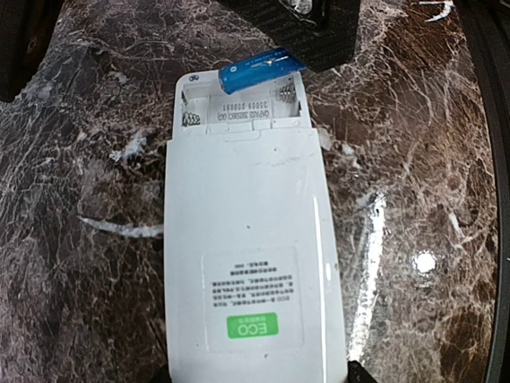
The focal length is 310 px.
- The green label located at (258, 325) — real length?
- 14 mm.
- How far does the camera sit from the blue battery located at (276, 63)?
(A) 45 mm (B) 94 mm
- (B) 94 mm
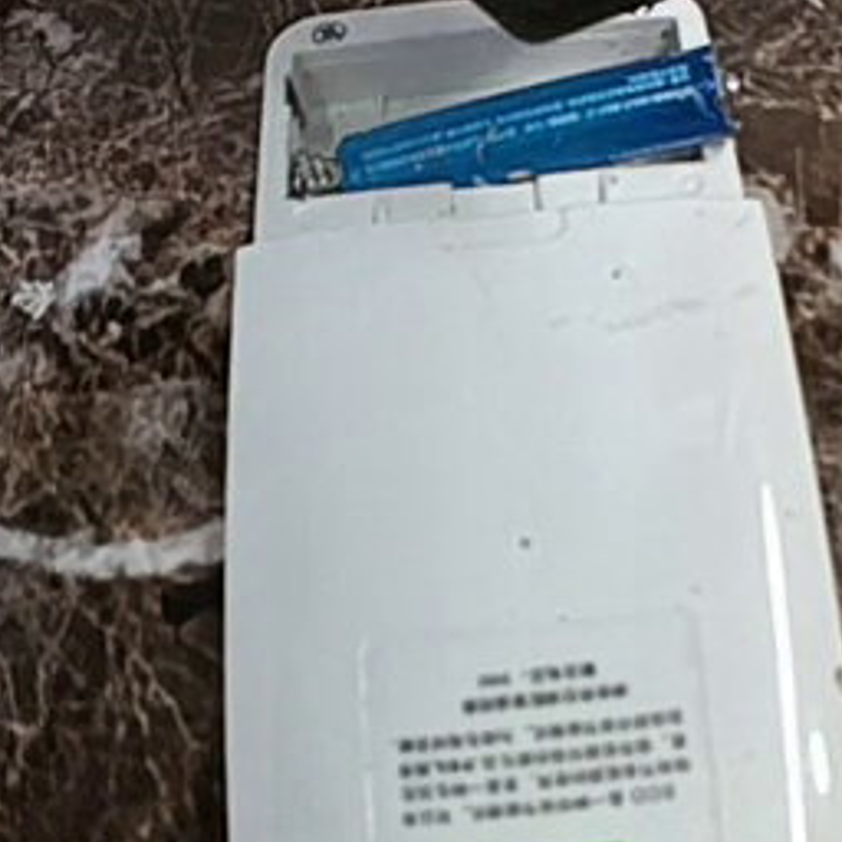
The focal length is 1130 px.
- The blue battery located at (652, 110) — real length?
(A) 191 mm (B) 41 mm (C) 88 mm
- (B) 41 mm
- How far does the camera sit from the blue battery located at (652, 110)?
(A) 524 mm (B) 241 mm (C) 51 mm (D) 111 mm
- (D) 111 mm
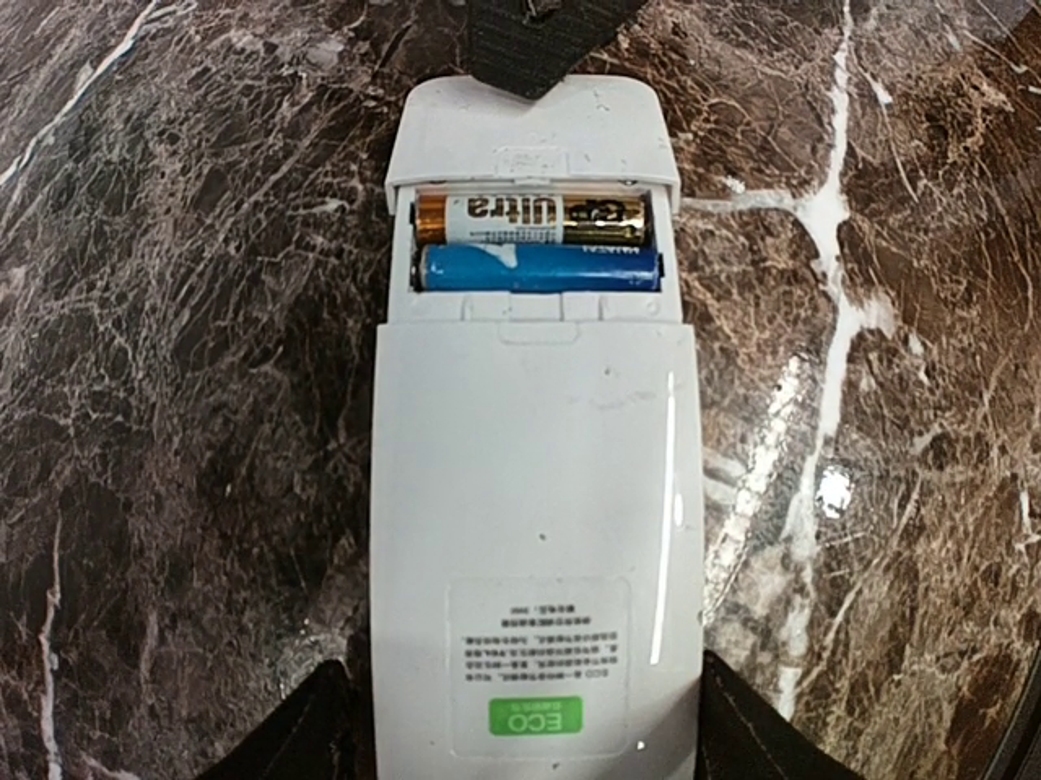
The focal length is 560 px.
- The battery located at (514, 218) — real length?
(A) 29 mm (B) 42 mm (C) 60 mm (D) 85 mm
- (B) 42 mm
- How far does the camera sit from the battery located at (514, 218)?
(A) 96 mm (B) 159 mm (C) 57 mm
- (A) 96 mm
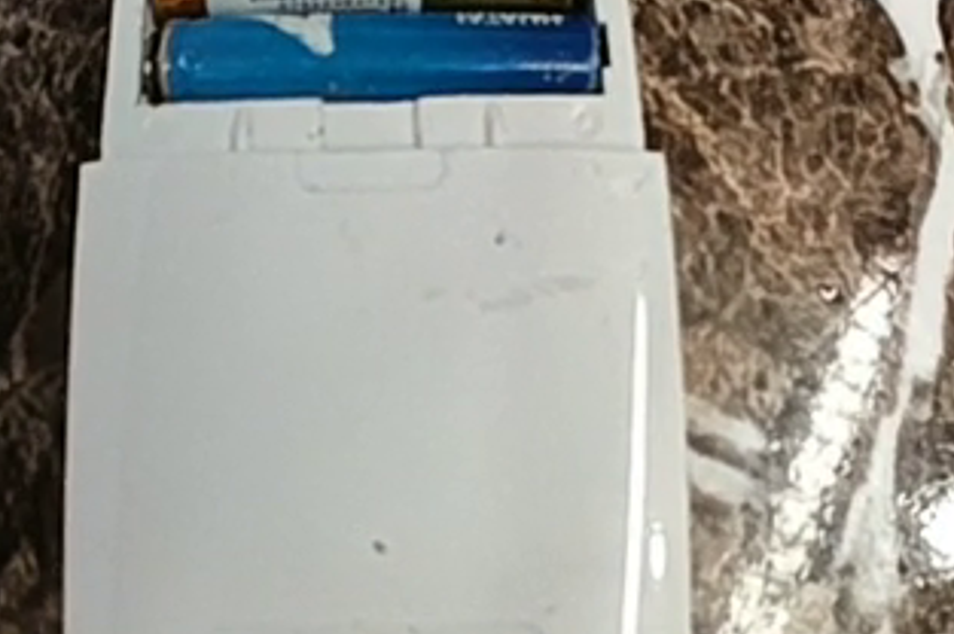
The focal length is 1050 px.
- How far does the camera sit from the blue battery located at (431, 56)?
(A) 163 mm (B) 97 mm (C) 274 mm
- (B) 97 mm
